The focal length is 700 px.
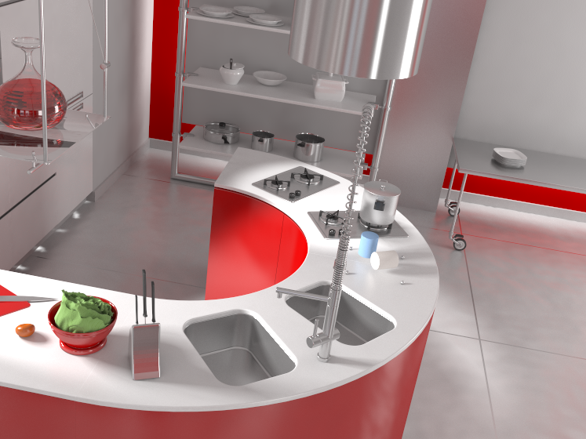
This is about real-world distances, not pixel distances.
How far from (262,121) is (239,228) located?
226cm

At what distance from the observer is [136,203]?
5.42 m

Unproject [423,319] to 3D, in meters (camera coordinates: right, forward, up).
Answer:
(0.53, 2.83, -0.41)

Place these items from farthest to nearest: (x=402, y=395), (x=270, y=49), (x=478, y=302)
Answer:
(x=270, y=49)
(x=478, y=302)
(x=402, y=395)

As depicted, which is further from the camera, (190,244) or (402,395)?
(190,244)

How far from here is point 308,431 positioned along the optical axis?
2.44m

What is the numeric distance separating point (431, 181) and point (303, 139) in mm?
1143

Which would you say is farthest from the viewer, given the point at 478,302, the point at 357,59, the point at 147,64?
the point at 147,64

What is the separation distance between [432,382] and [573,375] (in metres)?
0.91

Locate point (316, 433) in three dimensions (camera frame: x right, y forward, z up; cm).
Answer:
(8, 247, -76)

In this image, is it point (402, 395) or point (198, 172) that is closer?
point (402, 395)

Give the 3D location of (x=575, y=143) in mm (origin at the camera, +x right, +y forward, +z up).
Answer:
(2288, 5635, 620)

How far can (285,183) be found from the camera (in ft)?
12.7

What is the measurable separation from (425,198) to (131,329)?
4.07 meters

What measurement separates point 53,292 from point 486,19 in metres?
4.02

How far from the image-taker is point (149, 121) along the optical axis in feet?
21.0

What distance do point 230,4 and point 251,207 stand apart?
2457 millimetres

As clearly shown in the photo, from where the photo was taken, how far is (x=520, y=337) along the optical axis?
4410 millimetres

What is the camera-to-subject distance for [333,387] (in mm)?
2406

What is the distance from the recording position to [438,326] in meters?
4.40

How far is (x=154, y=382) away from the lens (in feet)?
7.50

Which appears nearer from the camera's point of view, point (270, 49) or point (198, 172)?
point (270, 49)

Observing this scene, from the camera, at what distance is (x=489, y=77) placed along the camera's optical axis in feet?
18.1
